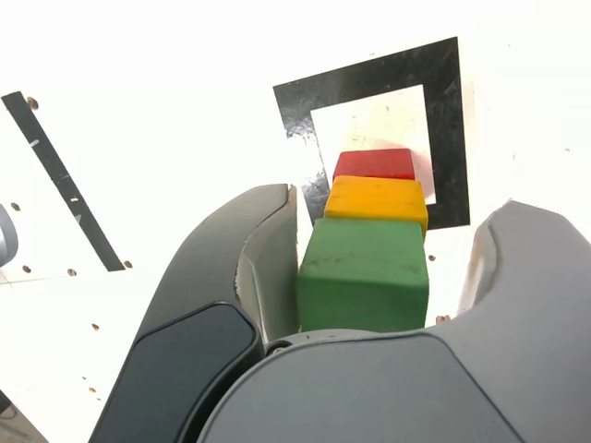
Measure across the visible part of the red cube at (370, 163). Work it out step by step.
Actual span ≈ 4.0 cm
Endpoints: (337, 163), (413, 163)
Span in pixels = 413 - 337 = 76 px
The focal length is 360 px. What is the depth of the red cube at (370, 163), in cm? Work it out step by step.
Depth = focal length * actual span / span in pixels = 360 * 4.0 / 76 = 18.9 cm
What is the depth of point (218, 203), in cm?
25.1
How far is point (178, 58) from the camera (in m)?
0.207
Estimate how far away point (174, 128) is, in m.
0.230
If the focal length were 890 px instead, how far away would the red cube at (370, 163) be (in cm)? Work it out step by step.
Depth = focal length * actual span / span in pixels = 890 * 4.0 / 76 = 46.8 cm
